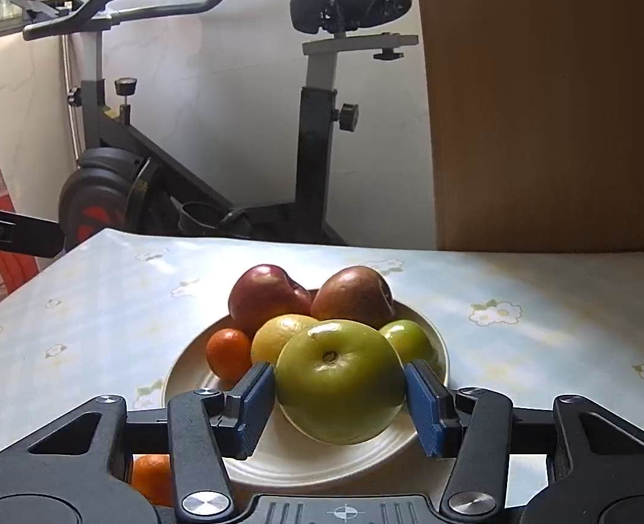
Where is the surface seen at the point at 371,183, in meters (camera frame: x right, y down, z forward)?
(0.122, -0.197, 1.127)

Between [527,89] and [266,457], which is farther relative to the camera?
[527,89]

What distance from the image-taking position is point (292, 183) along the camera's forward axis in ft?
3.906

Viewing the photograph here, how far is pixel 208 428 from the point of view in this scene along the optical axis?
0.274 feet

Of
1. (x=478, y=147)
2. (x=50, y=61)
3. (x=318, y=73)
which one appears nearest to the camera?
(x=478, y=147)

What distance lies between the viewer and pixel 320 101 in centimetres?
78.6

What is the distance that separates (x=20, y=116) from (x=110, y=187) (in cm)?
46.2

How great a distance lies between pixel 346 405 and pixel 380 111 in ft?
3.277

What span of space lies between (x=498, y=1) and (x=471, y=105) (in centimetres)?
11.2

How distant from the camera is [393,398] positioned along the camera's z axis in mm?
134

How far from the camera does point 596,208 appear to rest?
41.7 cm

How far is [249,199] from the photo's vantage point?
125.5 centimetres

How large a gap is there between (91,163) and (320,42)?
653 mm

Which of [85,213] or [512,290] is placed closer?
[512,290]

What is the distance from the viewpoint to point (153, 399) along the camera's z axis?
0.325 metres

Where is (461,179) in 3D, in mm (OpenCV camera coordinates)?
(147, -88, 458)

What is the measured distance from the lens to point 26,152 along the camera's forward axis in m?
1.126

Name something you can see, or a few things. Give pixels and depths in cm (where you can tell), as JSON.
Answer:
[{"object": "cream plate", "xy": [301, 466], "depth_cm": 25.0}, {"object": "yellow citrus", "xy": [281, 335]}, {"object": "floral table", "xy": [604, 338], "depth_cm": 30.0}, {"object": "exercise bike", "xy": [313, 132], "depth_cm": 81.9}, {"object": "large green apple", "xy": [338, 381], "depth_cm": 13.0}]
